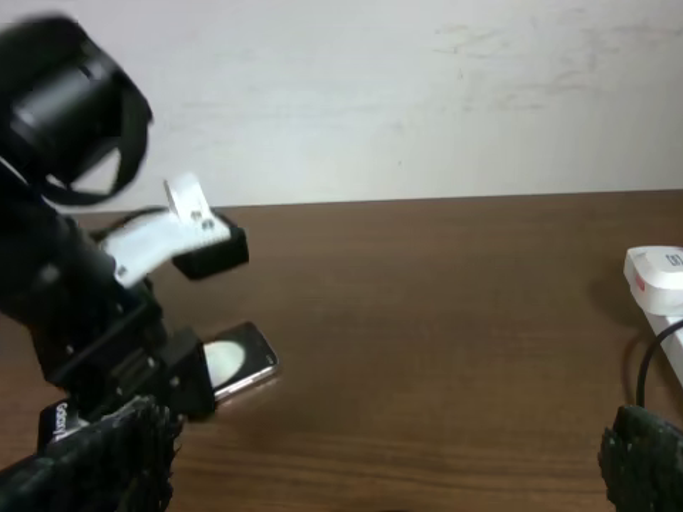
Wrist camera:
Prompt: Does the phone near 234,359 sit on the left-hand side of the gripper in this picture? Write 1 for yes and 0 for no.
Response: 1

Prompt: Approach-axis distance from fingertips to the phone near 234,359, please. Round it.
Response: 23 centimetres.

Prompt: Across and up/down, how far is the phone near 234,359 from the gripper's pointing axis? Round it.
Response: Left by 13 centimetres, then down by 16 centimetres.

